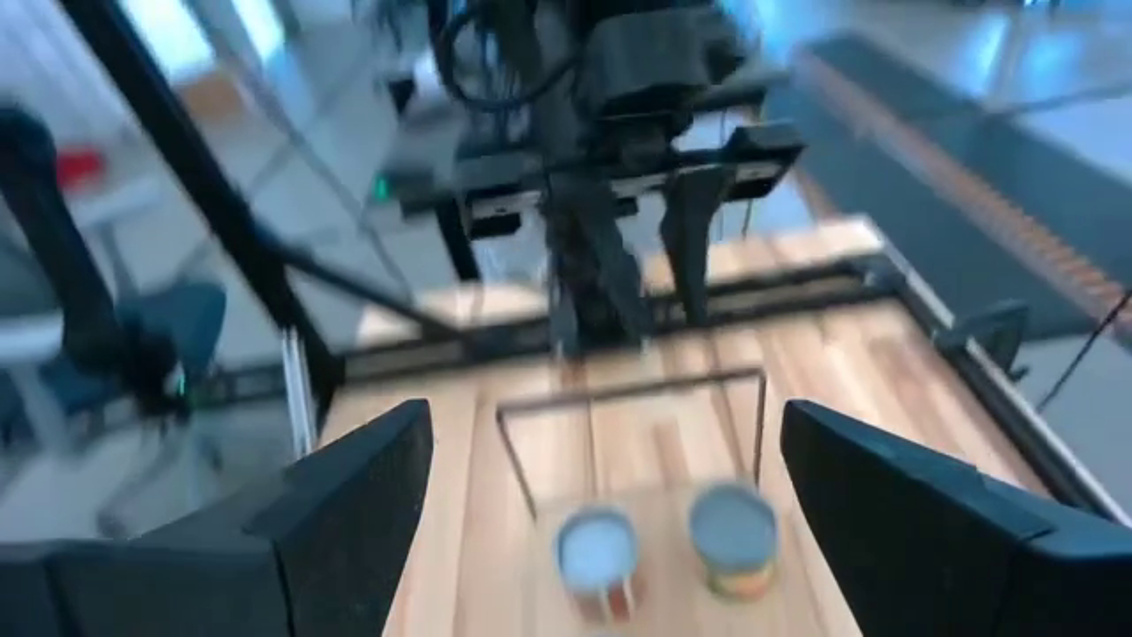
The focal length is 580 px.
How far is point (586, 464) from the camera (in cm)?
60.3
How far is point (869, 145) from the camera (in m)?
2.766
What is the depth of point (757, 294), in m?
0.744
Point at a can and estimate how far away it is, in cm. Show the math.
Location: (733, 528)
Edges: (734, 483), (734, 598)
Size in the image = 598 - 483 = 115 px
Real size ≈ 8.9 cm
Distance = focal length * real size / size in the image = 580 * 8.9 / 115 = 44.9 cm
